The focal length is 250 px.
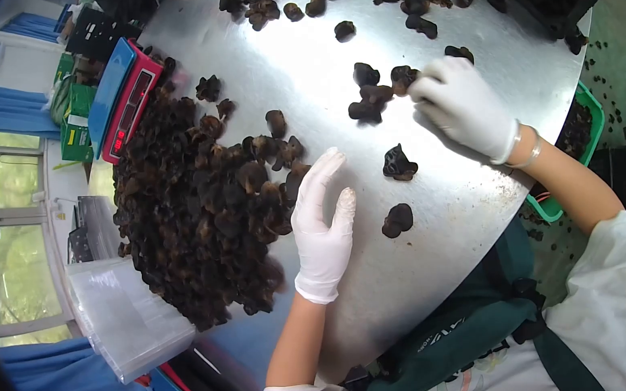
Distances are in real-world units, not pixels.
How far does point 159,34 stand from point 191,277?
0.68m

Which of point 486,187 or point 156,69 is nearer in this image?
point 486,187

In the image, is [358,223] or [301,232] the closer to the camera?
[301,232]

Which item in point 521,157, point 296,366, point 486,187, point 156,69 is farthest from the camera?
point 156,69

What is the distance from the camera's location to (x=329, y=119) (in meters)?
0.33

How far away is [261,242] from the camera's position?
360mm

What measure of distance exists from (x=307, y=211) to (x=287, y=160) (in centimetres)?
10.4

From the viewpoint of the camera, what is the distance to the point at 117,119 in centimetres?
45.9

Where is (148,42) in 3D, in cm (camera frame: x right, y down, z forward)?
(-54.2, -47.4, 54.8)

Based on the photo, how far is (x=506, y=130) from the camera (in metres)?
0.19

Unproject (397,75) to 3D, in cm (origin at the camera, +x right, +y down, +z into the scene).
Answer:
(10.7, -15.3, 27.6)

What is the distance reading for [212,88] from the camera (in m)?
0.40

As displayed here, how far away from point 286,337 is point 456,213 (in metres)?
0.27

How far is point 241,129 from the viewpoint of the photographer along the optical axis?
38.3cm

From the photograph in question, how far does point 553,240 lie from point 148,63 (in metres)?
1.68

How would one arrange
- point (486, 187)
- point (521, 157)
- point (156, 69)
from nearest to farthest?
point (521, 157) → point (486, 187) → point (156, 69)

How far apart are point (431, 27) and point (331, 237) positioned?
314 mm

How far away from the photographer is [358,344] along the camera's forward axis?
13.06 inches

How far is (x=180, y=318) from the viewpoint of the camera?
443 mm

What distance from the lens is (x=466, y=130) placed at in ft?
0.69

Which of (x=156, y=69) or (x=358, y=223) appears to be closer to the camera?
(x=358, y=223)

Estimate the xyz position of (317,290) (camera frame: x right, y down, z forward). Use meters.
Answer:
(0.004, 0.103, 0.257)

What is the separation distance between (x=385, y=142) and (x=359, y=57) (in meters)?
0.13
